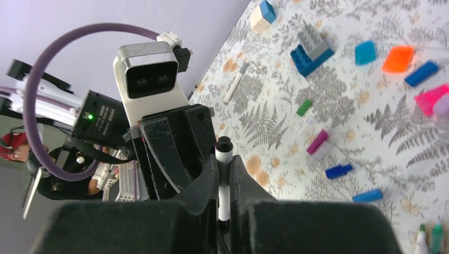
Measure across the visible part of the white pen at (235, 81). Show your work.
Real size ≈ 12.3 cm
Edges: (224, 103), (246, 62)
Apparent size = √((246 − 224)² + (103 − 62)²) = 47 px
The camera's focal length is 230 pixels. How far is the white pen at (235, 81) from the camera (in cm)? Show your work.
Depth = focal length × real size / apparent size = 230 × 12.3 / 47 = 60.2 cm
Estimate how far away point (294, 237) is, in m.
0.030
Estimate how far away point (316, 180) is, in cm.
33.5
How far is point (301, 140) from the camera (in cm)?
38.3
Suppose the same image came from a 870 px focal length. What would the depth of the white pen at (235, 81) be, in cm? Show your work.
Depth = focal length × real size / apparent size = 870 × 12.3 / 47 = 227.7 cm
